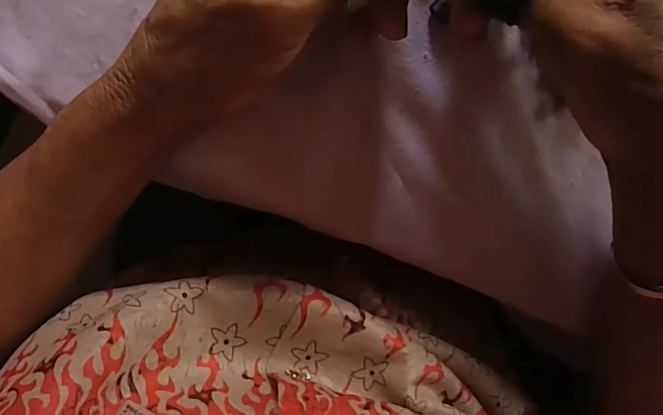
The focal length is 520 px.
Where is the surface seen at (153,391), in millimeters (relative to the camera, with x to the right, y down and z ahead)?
(-66, 73, 184)

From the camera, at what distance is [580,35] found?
143 mm

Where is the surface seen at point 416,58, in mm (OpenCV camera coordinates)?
(39, -64, 220)

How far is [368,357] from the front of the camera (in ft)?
0.76

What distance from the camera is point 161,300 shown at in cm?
19.8

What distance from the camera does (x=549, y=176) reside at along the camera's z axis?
246 millimetres

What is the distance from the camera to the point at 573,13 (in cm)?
14.4

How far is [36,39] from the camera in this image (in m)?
0.20

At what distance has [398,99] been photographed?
22.8 cm

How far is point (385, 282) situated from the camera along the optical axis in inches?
10.67

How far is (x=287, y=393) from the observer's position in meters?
0.18
